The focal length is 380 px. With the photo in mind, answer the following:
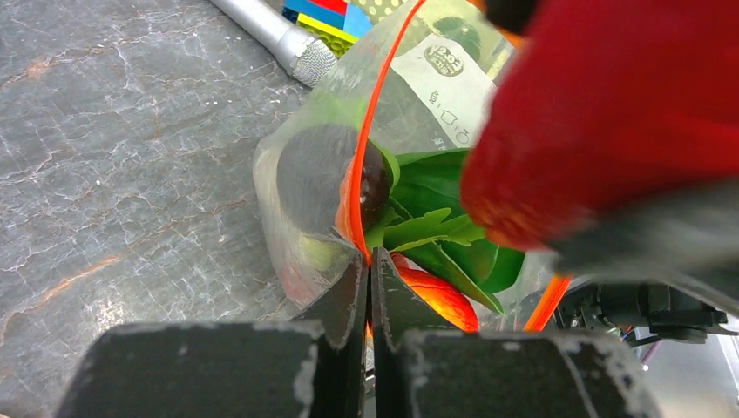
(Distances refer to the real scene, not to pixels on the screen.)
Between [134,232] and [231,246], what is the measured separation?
0.077 m

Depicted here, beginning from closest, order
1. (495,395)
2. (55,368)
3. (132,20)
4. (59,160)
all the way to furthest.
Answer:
(495,395), (55,368), (59,160), (132,20)

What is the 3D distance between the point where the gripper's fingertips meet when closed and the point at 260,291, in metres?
0.225

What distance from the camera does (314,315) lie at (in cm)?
8.4

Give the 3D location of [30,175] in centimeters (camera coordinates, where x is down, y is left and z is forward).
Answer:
(-2.7, 26.7, 28.8)

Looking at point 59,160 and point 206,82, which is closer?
point 59,160

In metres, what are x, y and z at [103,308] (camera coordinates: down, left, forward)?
(0.077, 0.212, 0.291)

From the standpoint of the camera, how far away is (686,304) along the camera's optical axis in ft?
1.360

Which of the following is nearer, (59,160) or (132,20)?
(59,160)

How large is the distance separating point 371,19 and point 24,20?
1.020 ft

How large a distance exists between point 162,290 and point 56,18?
0.248 metres

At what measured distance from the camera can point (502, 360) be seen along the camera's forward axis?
3.2cm

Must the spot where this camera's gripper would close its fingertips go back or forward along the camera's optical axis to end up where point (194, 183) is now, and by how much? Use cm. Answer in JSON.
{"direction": "forward", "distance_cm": 18.8}

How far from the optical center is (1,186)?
0.919 ft

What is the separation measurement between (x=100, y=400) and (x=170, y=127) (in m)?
0.360

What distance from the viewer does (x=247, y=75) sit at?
1.243ft

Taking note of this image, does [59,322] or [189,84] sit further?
[189,84]

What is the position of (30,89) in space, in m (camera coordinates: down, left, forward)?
(-0.097, 0.277, 0.300)

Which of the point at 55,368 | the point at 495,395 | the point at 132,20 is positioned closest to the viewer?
the point at 495,395

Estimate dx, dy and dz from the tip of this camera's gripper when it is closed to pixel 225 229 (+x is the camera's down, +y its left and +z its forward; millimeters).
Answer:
(-1, 134, 191)

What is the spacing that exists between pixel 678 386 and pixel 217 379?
29.84 inches

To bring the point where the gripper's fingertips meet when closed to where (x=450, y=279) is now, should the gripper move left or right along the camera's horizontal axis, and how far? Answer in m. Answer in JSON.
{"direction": "right", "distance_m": 0.046}

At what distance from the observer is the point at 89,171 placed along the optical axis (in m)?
0.305

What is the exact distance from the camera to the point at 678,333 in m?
0.420

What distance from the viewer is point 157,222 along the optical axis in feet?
1.044

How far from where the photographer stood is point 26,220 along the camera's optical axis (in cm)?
28.2

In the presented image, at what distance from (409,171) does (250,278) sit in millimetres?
181
